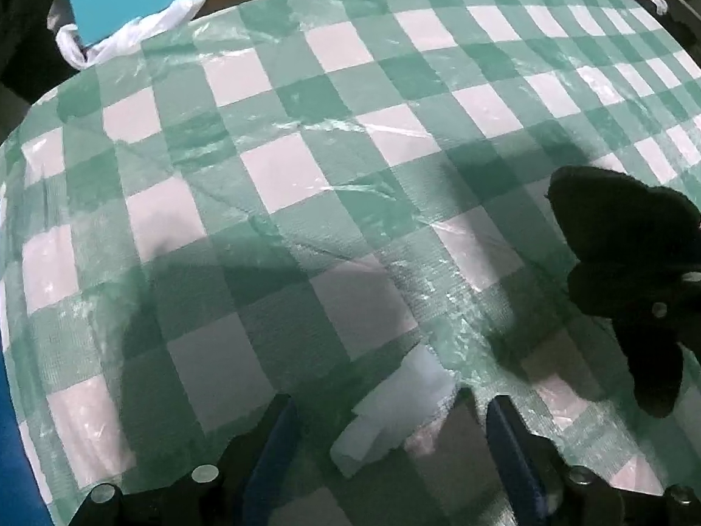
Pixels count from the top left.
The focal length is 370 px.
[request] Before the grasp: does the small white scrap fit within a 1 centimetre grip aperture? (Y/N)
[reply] N
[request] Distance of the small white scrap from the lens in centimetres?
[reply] 12.7
